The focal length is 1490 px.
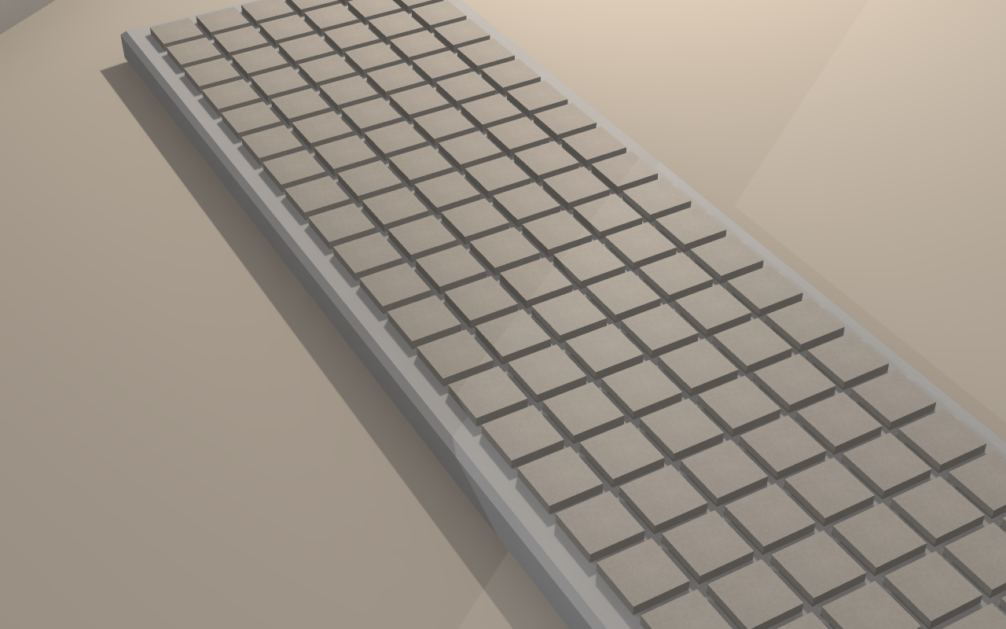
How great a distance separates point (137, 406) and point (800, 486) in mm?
189

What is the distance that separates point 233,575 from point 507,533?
0.070 m

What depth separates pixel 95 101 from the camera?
0.571m

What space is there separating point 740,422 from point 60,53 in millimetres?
342

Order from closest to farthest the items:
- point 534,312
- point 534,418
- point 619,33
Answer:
1. point 534,418
2. point 534,312
3. point 619,33

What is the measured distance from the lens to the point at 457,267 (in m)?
0.455

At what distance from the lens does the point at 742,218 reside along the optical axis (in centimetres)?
50.5

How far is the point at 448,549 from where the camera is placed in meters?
0.386

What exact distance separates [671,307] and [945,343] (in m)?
0.085

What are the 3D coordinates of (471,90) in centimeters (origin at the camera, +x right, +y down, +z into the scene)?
(-1.2, -8.1, 54.0)

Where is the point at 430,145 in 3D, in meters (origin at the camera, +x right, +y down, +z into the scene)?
(-0.025, -0.058, 0.511)

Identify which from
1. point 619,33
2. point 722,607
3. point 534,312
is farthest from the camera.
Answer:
point 619,33

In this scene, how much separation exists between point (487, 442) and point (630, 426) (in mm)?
38

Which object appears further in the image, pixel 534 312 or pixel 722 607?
pixel 534 312

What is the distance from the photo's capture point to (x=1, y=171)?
53.2 centimetres

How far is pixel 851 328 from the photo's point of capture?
0.435 m

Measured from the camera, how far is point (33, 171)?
0.531m

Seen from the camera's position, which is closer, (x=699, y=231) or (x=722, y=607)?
(x=722, y=607)

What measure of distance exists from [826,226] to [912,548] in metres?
0.163

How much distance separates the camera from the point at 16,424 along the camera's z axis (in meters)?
0.426

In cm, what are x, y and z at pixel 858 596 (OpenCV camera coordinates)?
(8.4, 6.6, 35.1)

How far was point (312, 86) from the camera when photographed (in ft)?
1.803

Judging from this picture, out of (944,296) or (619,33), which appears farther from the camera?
(619,33)
